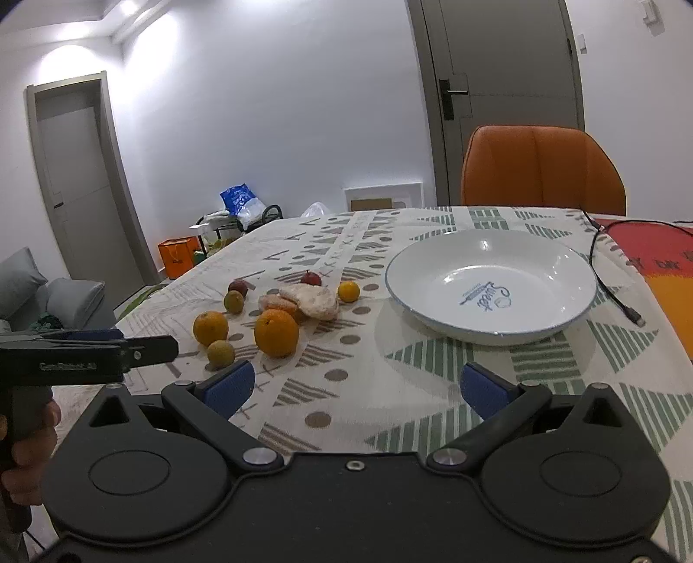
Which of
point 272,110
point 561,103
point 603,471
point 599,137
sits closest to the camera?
point 603,471

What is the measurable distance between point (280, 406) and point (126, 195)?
2.902 m

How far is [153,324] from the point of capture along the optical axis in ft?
1.255

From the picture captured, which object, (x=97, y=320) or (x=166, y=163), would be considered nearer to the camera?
(x=97, y=320)

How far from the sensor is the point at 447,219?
1.753 ft

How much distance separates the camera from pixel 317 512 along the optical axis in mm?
43

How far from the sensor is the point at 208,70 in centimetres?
173.4

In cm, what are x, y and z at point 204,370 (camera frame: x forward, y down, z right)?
(28.7, 8.3, -15.0)

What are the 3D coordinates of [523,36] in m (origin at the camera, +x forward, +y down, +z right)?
(1.170, -1.347, 0.903)

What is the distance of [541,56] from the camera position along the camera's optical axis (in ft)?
3.933

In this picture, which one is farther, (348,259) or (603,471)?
(348,259)

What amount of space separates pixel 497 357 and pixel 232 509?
24.4cm

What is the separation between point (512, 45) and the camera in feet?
4.016

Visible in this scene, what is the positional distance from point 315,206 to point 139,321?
5.194ft

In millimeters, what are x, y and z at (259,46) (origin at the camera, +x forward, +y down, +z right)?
(1581, -1532, -615)

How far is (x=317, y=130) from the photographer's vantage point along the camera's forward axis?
1792 mm

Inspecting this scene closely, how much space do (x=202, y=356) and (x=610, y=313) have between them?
16.70 inches

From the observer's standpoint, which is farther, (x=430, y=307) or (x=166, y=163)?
(x=166, y=163)

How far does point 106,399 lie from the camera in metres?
0.066

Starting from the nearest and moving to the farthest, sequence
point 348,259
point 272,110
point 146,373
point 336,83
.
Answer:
point 146,373 < point 348,259 < point 336,83 < point 272,110

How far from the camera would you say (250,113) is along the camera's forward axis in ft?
6.025

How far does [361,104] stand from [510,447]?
1.918 m

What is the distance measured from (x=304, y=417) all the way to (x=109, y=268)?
2.944m
